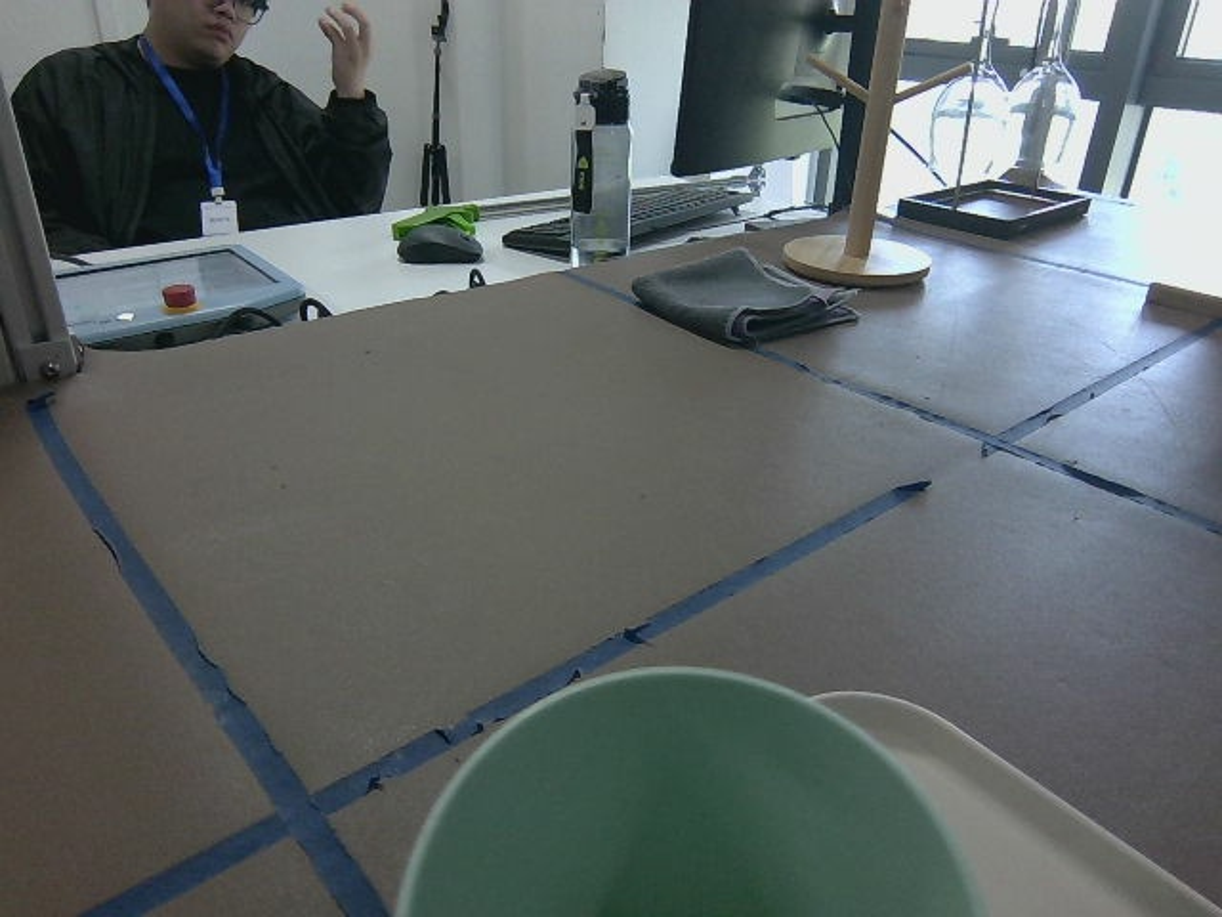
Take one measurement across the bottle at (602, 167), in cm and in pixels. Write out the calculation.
True size: about 6.2 cm
Edge pixels: (574, 167), (629, 168)
Size in pixels = sqrt((629 - 574)^2 + (168 - 167)^2) = 55 px
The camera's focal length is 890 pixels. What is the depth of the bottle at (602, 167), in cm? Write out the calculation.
Depth = focal length * true size / size in pixels = 890 * 6.2 / 55 = 100.3 cm
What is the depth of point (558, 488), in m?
0.428
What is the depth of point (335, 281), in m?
1.052
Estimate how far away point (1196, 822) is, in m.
0.262
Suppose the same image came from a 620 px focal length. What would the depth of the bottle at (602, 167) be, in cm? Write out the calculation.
Depth = focal length * true size / size in pixels = 620 * 6.2 / 55 = 69.9 cm
